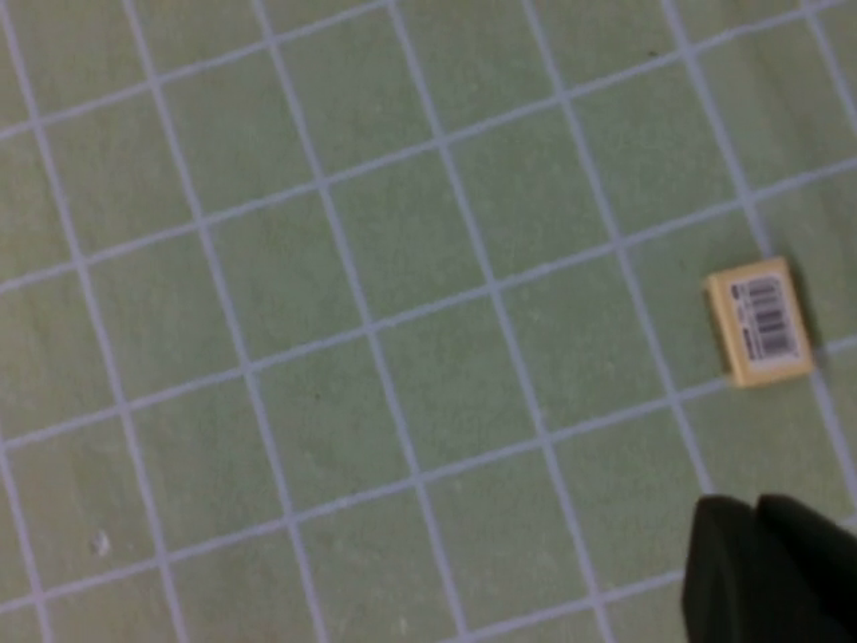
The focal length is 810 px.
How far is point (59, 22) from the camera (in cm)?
27.4
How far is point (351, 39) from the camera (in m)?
0.27
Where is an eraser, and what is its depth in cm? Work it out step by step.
Location: (754, 302)
Opposite edges: (744, 265), (774, 381)
Apparent size = sqrt((774 - 744)^2 + (381 - 265)^2) = 120 px
Real size: about 3.6 cm
Depth = focal length * real size / apparent size = 810 * 3.6 / 120 = 24.3 cm
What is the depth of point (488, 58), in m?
0.26
